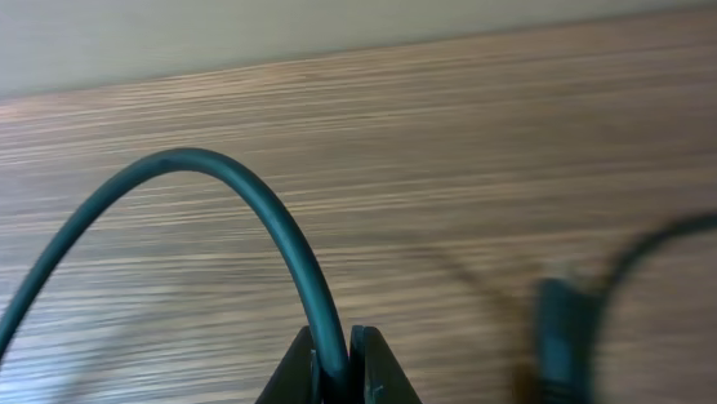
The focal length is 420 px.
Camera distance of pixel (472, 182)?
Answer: about 18.4 cm
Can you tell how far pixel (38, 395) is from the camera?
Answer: about 13.6 cm
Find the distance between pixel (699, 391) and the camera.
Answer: about 13.7 cm
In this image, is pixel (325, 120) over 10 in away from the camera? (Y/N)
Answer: N
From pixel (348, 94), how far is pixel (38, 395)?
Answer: about 17.7 cm
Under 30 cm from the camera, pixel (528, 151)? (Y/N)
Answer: Y
